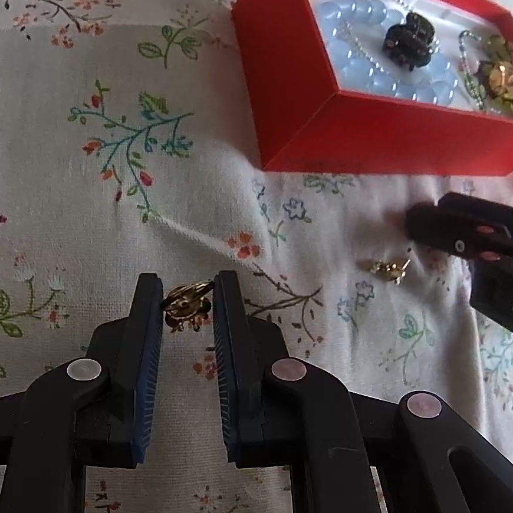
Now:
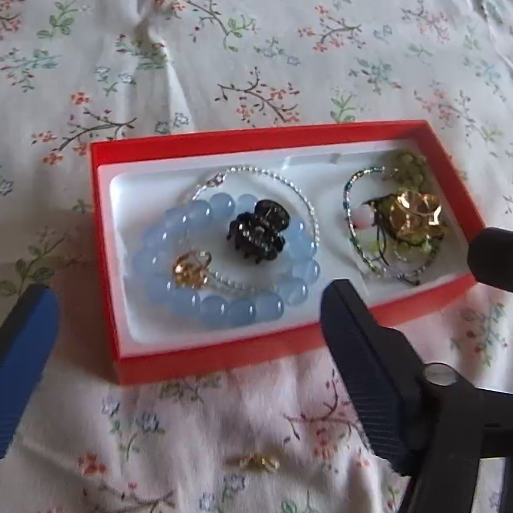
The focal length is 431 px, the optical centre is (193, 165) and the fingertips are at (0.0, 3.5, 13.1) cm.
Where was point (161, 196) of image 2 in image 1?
out of view
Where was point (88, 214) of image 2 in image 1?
[224, 7]
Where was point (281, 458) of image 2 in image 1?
[405, 267]
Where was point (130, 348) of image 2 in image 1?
[341, 87]
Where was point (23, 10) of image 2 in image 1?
out of view
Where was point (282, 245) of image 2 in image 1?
[431, 53]
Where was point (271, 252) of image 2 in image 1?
[423, 56]
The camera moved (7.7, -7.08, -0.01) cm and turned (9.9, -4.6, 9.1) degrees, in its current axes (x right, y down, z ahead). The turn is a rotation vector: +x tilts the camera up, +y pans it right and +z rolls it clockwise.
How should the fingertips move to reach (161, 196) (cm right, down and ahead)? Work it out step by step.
Same point in image 1: out of view, so can't triangulate
Estimated depth ≈ 18.3 cm
Right of the camera = (x − centre x) × depth ÷ focal length = (161 − 193) × 18.3 ÷ 431 = -1.4 cm
Down from the camera = (y − centre y) × depth ÷ focal length = (196 − 165) × 18.3 ÷ 431 = 1.3 cm
Offset = (right, down, depth) − fingertips = (-1.4, 1.3, 18.3) − (0.0, 3.5, 13.1) = (-1.4, -2.2, 5.2) cm
Between the fingers? no
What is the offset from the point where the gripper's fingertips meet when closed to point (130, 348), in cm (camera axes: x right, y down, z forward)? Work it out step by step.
Same point in image 1: (341, 87)
Lens distortion: significant, but it mostly cancels in the depth
Without the rotation = (341, 87) rotated by (-9.9, 4.6, -9.1) degrees = (369, 136)
Disparity in x = 369 − 130 = 239 px
Pixels from centre = 369 − 193 = 176 px
Depth = (focal length × move right − pixels from centre × move ahead) ÷ disparity = (431 × 7.7 − 176 × (-0.01)) ÷ 239 = (3318.7 − (-1.76)) ÷ 239 = 3320.46 ÷ 239 = 13.9 cm
Right of the camera ≈ -2.2 cm
Down from the camera ≈ 6.3 cm
Offset = (right, down, depth) − fingertips = (-2.2, 6.3, 13.9) − (0.0, 3.5, 13.1) = (-2.2, 2.8, 0.8) cm
Between the fingers? no
